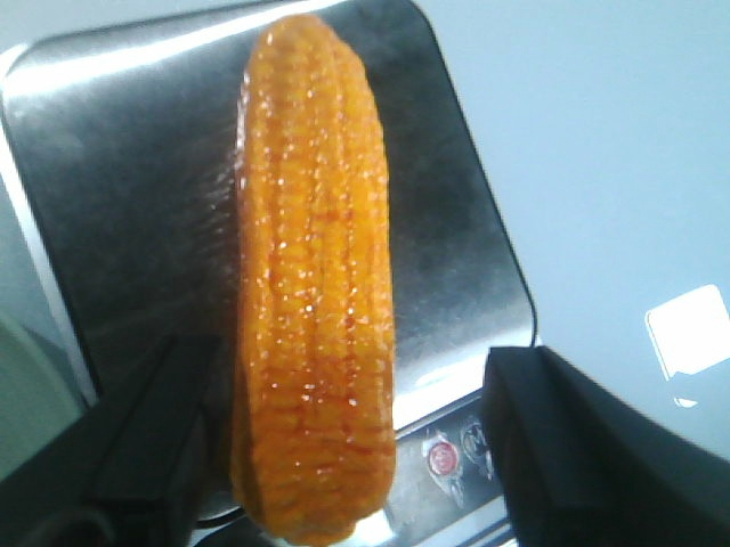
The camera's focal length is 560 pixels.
In the real scene, point x=116, y=89 and point x=708, y=319 are separated by 11 inches, point to point.
A string stretched from point x=308, y=304 to point x=609, y=236 would measure 7 inches.
The distance from the camera to point x=406, y=33 is 8 inches.
The 3D distance between point x=267, y=339 and point x=406, y=33 comes to 5 inches.
Looking at point x=116, y=89 and point x=308, y=304, the one further back is point x=116, y=89.
Comparing point x=253, y=320 with point x=708, y=319, the object at greater depth is point x=708, y=319.
The distance between the lens and point x=609, y=236 is 10 inches.
Point x=267, y=339 sits 5 inches from the camera.
